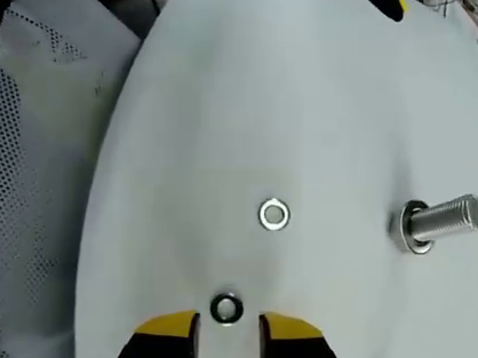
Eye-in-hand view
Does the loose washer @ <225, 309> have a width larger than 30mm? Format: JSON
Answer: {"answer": false}
